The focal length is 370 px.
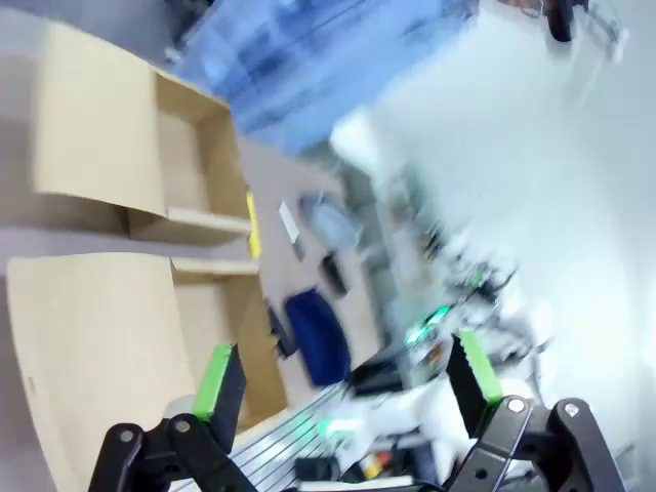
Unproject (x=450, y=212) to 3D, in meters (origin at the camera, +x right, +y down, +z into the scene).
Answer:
(1.252, -0.396, 3.649)

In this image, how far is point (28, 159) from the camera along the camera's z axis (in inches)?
13.06

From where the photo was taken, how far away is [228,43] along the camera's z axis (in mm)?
654

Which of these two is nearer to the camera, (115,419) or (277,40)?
(115,419)

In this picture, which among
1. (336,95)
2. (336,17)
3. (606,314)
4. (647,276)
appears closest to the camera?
(336,17)

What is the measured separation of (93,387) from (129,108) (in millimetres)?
324

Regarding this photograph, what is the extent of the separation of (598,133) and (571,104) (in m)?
0.582

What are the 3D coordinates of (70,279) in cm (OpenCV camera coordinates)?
(-24.1, 2.6, 28.9)

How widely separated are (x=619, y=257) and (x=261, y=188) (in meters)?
3.357

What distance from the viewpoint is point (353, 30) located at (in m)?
0.643

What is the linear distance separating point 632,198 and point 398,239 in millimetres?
2188

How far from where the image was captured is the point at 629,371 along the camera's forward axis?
2.425 m

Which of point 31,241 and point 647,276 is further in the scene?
point 647,276

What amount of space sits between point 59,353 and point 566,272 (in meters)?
3.623

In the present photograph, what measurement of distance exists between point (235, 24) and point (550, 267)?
335.6 cm

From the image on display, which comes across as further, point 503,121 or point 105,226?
point 503,121

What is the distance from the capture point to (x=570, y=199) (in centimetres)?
299.6

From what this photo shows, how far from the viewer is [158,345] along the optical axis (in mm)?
360

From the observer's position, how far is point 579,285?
285.2 centimetres

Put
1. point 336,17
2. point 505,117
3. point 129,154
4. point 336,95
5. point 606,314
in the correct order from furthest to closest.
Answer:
1. point 505,117
2. point 606,314
3. point 336,95
4. point 336,17
5. point 129,154

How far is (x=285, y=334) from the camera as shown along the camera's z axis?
733mm

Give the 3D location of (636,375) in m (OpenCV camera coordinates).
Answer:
(2.775, 1.119, 2.377)

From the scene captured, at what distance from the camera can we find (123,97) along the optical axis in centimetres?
38.2
